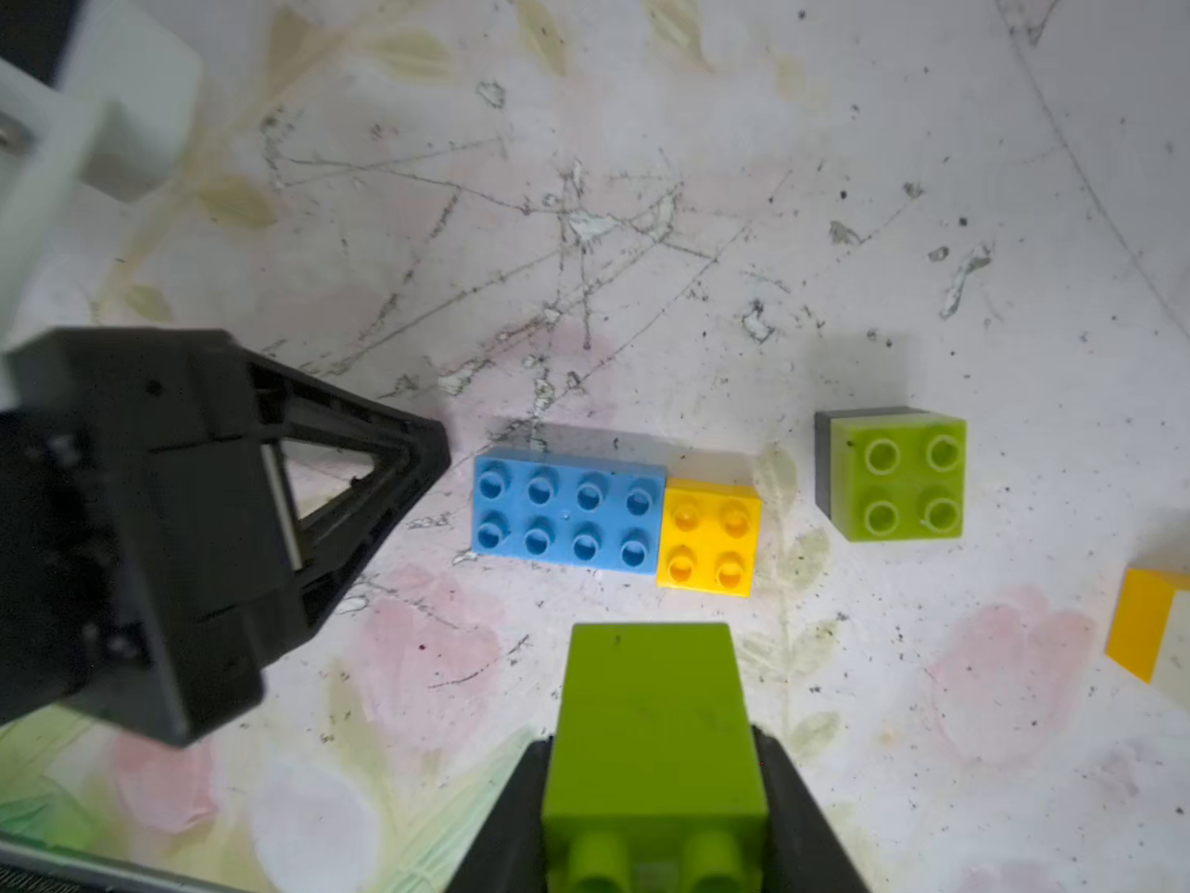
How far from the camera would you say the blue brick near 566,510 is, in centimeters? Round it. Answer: 18 cm
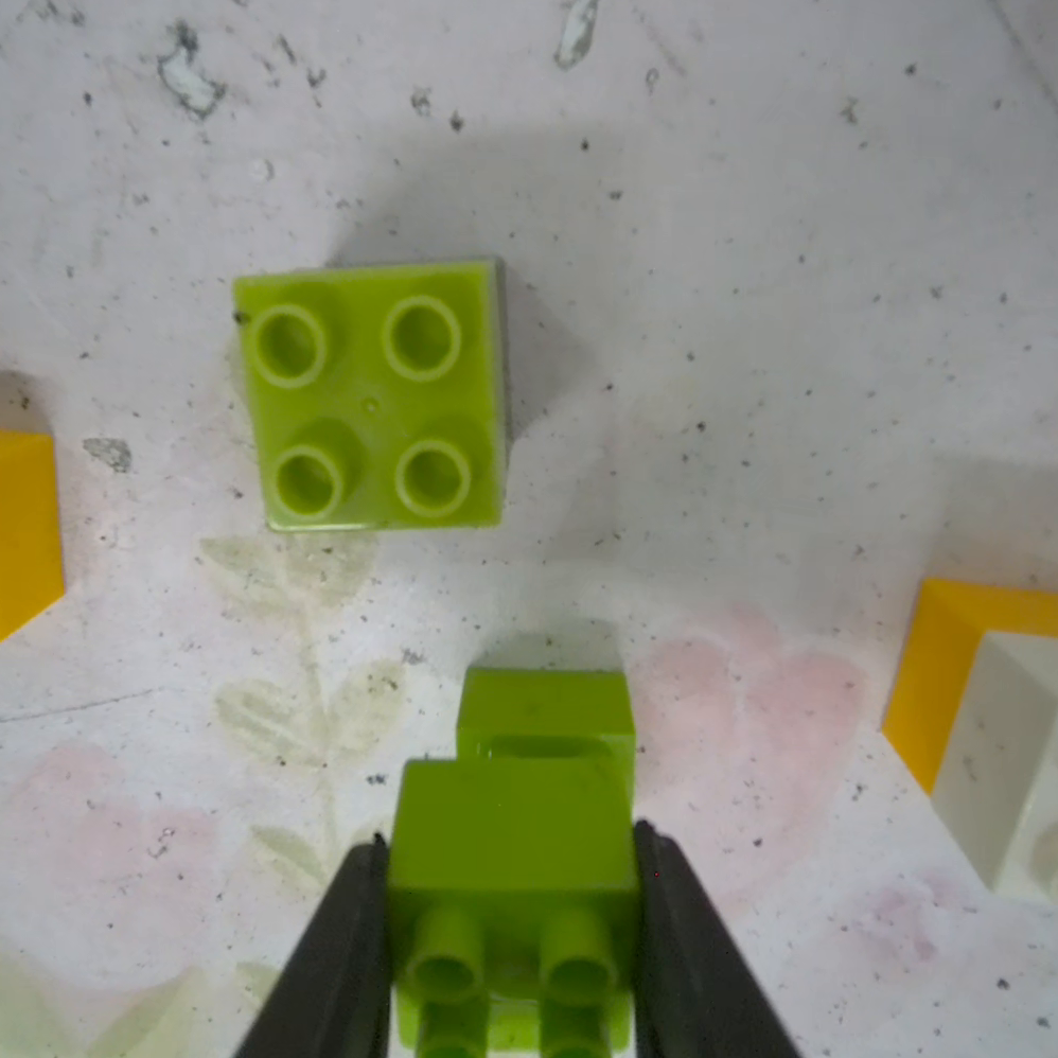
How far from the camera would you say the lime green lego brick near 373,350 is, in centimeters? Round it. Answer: 9 cm
